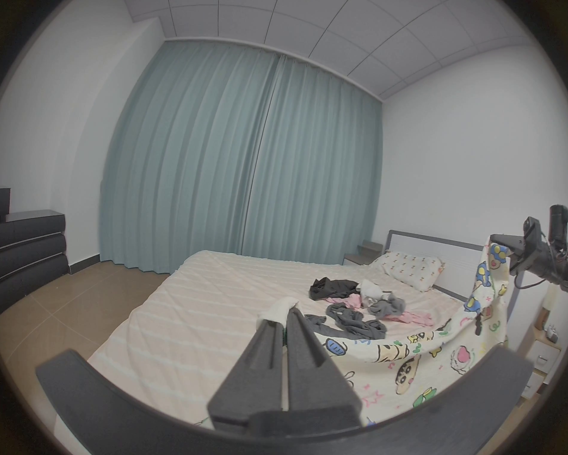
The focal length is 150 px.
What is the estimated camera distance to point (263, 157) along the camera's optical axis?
4.760 feet

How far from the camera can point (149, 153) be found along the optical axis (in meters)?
1.14

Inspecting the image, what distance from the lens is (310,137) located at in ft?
5.15

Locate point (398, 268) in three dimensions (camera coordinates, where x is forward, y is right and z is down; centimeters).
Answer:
(120.8, 105.1, 37.7)

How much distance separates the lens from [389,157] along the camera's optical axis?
1.75 meters

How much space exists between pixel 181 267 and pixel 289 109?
1802 millimetres

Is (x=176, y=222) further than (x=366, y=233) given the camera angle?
No

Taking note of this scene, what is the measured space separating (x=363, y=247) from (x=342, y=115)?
1.74m

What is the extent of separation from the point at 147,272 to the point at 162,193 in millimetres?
857

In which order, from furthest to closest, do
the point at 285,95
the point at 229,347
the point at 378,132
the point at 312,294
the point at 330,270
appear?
the point at 378,132 > the point at 285,95 > the point at 330,270 > the point at 312,294 > the point at 229,347

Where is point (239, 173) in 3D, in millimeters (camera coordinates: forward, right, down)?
(1414, -428, -515)

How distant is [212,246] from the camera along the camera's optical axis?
56.24 inches

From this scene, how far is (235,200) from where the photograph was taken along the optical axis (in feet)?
4.70

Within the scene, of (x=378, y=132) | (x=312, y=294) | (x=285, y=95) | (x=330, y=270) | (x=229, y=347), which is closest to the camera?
(x=229, y=347)

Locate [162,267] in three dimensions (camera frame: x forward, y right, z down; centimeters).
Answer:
(131.5, -125.4, 41.6)

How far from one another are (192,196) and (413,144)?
8.287 ft

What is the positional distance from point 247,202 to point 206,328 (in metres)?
1.20

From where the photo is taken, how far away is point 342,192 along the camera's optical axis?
175.6 cm

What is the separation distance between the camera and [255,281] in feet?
2.69

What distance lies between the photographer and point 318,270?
1.21 metres

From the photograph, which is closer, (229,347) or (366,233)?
(229,347)

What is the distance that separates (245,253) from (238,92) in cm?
172.3

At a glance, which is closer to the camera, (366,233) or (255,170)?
(255,170)
